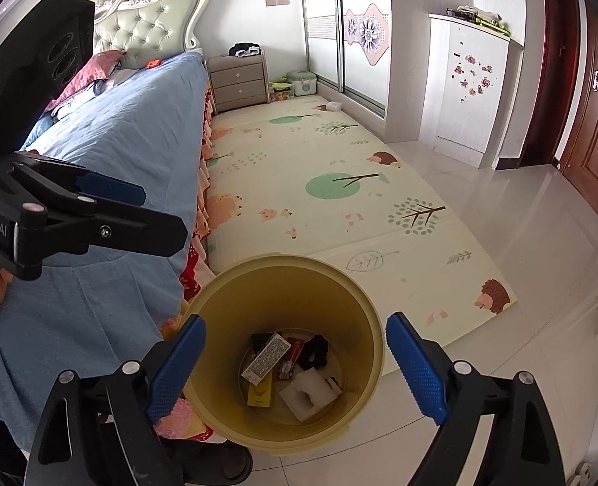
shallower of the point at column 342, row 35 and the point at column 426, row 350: The point at column 426, row 350.
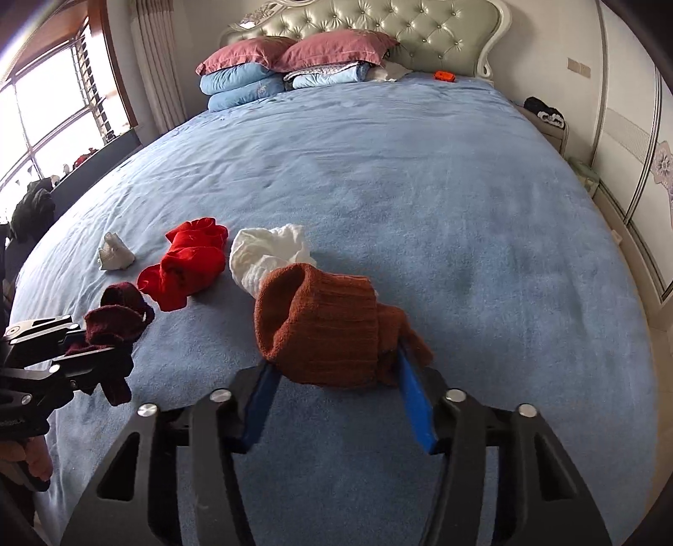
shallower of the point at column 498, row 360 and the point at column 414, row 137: The point at column 498, row 360.
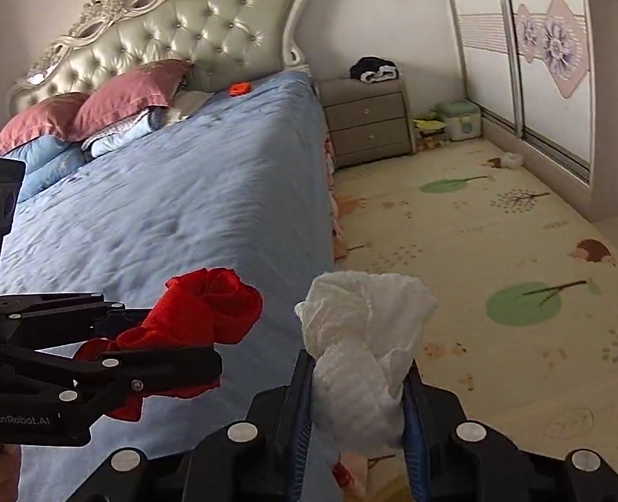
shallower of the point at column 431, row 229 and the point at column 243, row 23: The point at column 431, row 229.
